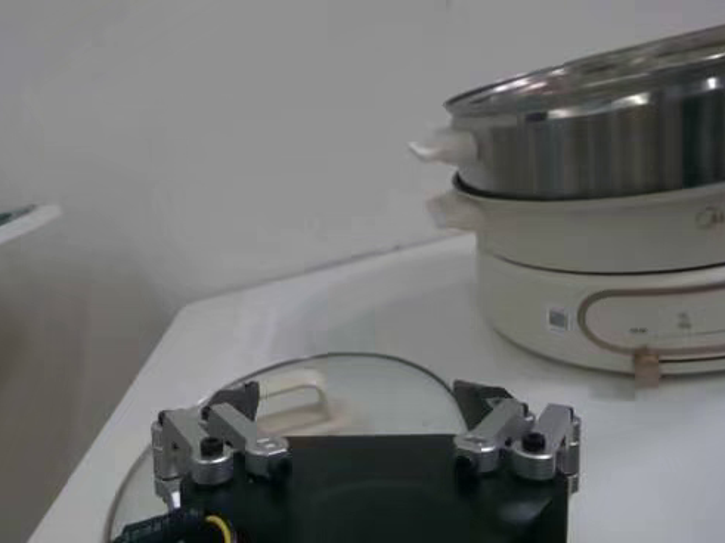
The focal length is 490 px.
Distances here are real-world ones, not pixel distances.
As the crow flies, the spot at pixel [273, 108] to the spot at pixel [499, 375] is 48.7 centimetres.
The spot at pixel [719, 472] lies at a distance from the spot at pixel [682, 106] of about 21.3 centimetres.
The distance from the spot at pixel [669, 412] to the spot at pixel [454, 412] is 14.6 centimetres.
